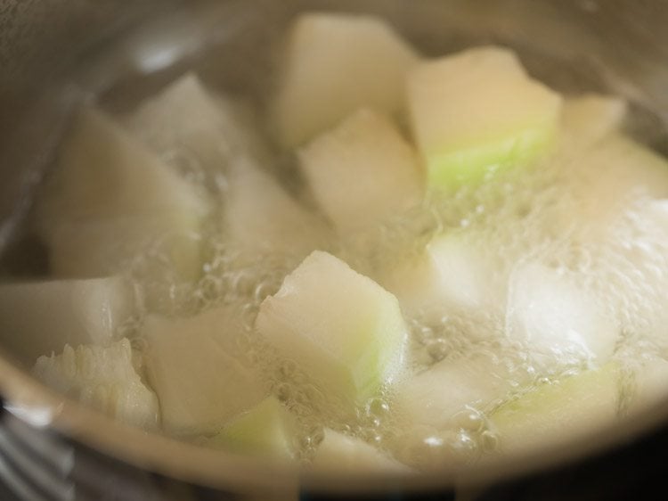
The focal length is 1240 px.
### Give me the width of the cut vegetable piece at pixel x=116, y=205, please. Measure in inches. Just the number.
1.7

